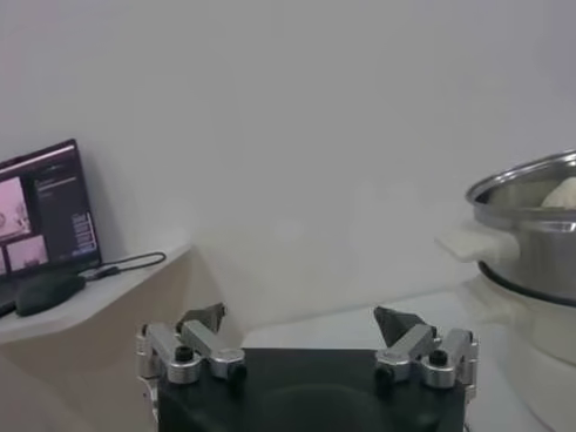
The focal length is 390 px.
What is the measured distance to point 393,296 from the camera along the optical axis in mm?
700

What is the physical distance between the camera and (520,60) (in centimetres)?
63.0

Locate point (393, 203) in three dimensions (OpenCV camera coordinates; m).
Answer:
(0.188, -0.022, 0.692)

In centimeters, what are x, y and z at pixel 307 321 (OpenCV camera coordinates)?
(3.8, 19.7, 72.6)

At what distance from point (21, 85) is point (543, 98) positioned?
1.044 metres

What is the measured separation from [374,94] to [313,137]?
5.13 inches

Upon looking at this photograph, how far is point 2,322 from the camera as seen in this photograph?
51.8cm

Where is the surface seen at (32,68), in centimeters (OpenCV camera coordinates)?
(-56.8, -32.6, 85.2)

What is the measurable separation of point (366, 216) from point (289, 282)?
7.69 inches

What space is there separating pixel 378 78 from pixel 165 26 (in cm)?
43.1

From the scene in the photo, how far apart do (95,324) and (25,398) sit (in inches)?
12.18

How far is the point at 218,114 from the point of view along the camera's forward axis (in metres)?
0.757

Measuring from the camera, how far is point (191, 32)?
756 millimetres

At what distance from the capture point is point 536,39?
0.622 metres

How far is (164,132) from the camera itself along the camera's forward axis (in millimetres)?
788

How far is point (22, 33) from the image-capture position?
848 millimetres

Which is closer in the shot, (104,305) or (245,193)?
(104,305)

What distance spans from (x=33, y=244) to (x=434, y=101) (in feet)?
2.867

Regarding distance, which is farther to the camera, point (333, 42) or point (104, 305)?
point (333, 42)

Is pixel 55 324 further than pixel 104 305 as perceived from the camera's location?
No

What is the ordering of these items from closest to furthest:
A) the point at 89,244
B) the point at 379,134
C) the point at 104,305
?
the point at 104,305, the point at 379,134, the point at 89,244

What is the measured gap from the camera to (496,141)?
0.646 meters

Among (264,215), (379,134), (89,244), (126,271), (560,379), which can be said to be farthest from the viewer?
(89,244)
